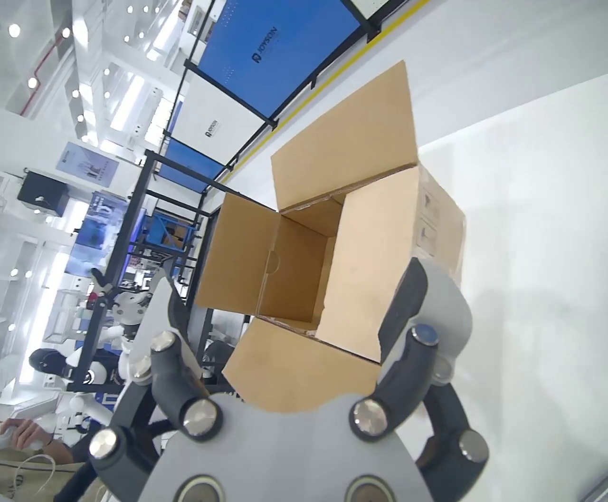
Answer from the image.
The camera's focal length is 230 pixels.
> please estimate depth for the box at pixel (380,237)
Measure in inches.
About 11.2 in.
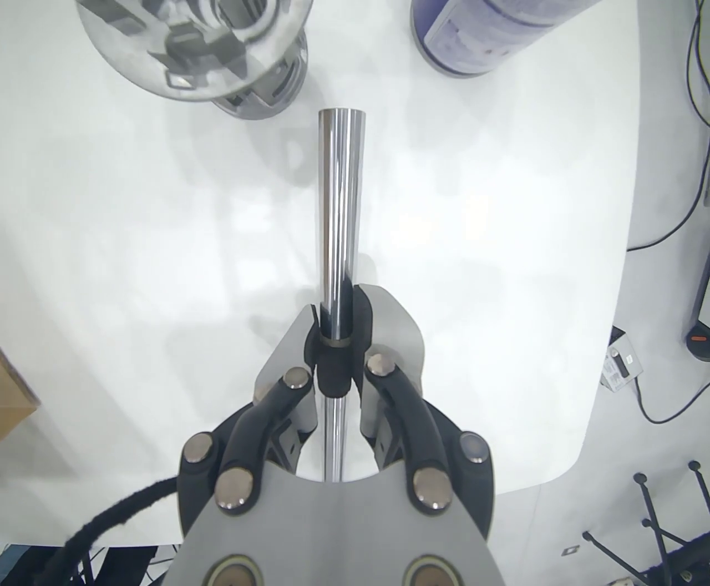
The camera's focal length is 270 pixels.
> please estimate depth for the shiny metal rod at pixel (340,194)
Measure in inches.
About 3.7 in.
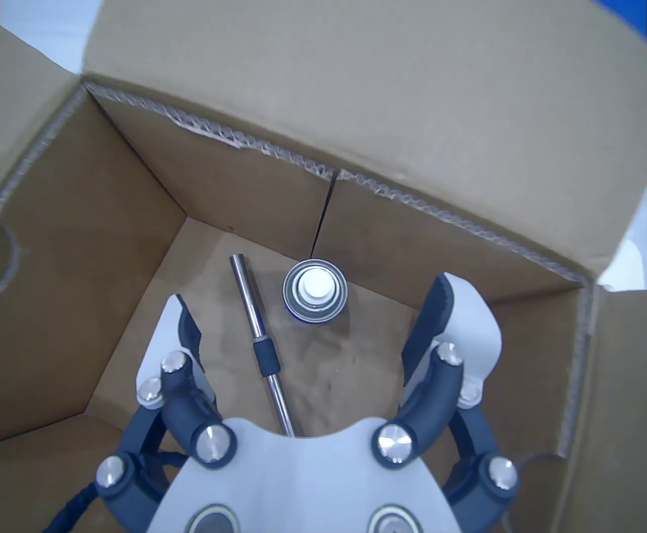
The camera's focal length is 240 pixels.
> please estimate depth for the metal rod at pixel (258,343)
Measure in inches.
About 9.1 in.
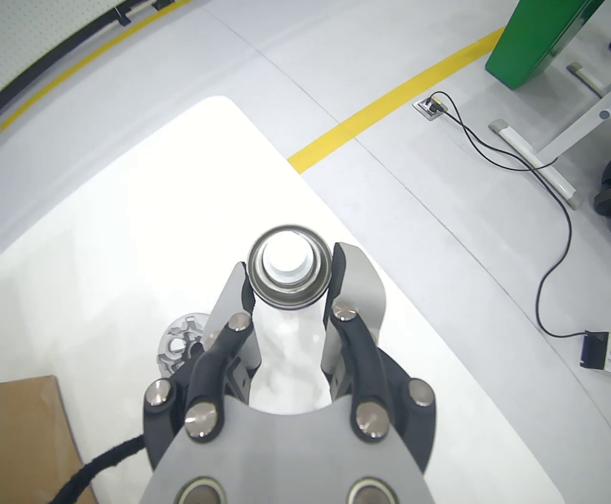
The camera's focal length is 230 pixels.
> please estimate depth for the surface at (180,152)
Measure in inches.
About 10.8 in.
